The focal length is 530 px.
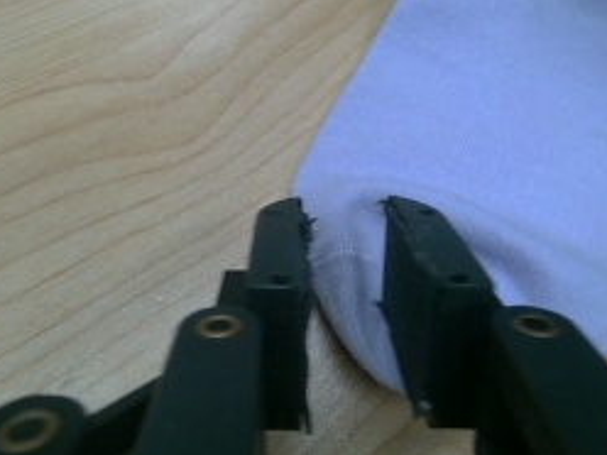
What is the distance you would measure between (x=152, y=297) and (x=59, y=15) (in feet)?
0.302

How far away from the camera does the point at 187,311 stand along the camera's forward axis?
11.4 cm

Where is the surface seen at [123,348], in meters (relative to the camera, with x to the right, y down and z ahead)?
(-0.037, 0.025, 0.109)

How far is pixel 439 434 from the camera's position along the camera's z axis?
0.107 m

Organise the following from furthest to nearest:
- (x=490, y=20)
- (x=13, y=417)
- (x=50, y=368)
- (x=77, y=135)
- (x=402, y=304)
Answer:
(x=490, y=20)
(x=77, y=135)
(x=50, y=368)
(x=402, y=304)
(x=13, y=417)

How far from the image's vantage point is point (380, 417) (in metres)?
0.108

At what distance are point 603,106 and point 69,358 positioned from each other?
0.487 ft

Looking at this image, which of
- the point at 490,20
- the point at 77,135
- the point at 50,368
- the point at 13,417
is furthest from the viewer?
the point at 490,20

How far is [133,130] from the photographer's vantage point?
0.438 feet

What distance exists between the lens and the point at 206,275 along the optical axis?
4.63 inches

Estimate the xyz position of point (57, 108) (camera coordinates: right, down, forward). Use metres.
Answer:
(-0.064, -0.031, 0.134)

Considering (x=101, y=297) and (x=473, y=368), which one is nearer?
(x=473, y=368)

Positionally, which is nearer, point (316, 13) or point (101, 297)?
point (101, 297)

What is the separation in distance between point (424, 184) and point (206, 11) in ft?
0.286

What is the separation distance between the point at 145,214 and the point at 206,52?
5.3 cm

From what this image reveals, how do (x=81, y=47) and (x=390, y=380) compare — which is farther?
(x=81, y=47)

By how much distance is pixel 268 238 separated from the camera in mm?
86

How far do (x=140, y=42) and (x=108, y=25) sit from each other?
0.039 feet

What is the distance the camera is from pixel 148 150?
0.131 meters

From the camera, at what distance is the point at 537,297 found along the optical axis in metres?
0.099

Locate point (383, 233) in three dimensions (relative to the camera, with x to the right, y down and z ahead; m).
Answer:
(0.015, 0.001, 0.101)

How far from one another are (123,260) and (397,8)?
0.110m

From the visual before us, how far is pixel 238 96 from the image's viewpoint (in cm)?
14.2
